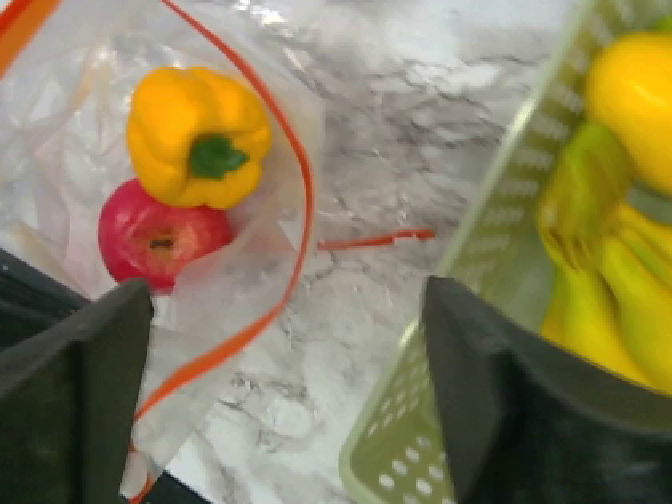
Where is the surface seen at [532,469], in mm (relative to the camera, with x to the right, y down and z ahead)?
(25, 27, 82)

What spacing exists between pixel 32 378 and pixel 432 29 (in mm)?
314

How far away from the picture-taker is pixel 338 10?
0.38 m

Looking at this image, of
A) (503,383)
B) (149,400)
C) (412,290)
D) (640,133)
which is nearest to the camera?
(503,383)

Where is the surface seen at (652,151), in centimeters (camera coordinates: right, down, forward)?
(12.6, -4.0, 25.2)

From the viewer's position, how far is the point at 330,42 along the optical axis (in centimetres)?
38.1

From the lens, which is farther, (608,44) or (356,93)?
(356,93)

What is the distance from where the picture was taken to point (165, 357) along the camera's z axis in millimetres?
224

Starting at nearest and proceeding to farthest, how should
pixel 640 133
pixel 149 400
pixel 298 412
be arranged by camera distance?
1. pixel 149 400
2. pixel 640 133
3. pixel 298 412

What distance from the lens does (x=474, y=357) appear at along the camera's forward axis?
106 millimetres

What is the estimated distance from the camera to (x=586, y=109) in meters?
0.27

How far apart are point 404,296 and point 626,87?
0.17 meters

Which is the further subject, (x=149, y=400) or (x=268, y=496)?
(x=268, y=496)

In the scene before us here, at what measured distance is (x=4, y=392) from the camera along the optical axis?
81 mm

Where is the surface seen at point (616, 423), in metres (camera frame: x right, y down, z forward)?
(0.028, 0.017, 0.064)

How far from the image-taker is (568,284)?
0.27m

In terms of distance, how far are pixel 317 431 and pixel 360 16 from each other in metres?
0.26

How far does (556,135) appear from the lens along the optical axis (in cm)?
28.2

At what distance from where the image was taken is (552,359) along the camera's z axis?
96 millimetres

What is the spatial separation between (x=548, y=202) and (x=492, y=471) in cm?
16.3

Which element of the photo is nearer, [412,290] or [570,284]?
[570,284]

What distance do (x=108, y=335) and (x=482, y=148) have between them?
270mm

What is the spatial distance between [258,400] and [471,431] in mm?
341
